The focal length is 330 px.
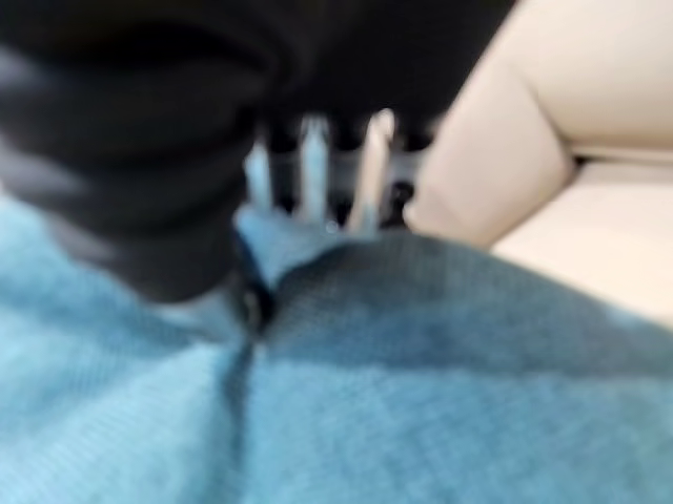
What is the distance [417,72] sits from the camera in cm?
7.2

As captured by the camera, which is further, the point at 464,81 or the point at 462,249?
the point at 462,249

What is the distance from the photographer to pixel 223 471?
7.9cm

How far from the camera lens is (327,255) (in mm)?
106

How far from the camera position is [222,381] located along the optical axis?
8.8 cm

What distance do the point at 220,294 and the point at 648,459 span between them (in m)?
0.106

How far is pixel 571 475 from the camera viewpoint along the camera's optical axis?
75 mm

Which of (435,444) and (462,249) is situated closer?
(435,444)

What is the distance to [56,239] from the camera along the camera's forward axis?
58 millimetres

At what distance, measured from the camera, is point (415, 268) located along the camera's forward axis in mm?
106

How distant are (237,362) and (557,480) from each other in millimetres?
81

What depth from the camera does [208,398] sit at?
8.6cm

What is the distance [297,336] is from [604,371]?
0.081 m

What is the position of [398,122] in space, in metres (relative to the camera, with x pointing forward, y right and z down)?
(0.086, 0.020, -0.038)

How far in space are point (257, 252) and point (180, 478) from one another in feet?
0.202

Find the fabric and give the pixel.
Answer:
(422, 399)

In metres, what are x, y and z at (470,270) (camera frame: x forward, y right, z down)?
(0.106, 0.048, 0.001)
